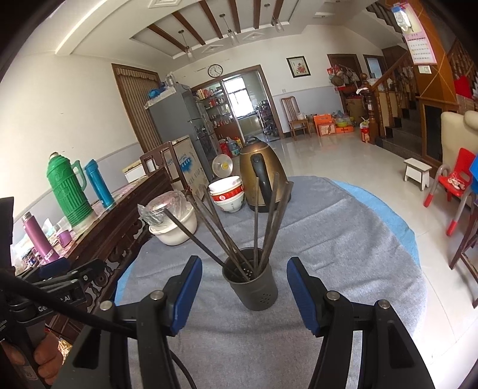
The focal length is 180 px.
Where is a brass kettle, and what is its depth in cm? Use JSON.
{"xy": [259, 161], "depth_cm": 48.2}
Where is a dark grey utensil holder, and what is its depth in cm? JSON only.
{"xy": [257, 293], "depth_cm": 28.1}
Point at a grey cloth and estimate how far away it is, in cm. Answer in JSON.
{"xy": [228, 345], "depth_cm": 26.5}
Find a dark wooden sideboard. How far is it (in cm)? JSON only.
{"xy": [115, 238], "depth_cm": 57.0}
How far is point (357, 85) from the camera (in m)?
3.381
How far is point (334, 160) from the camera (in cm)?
229.7
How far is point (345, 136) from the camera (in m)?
3.175
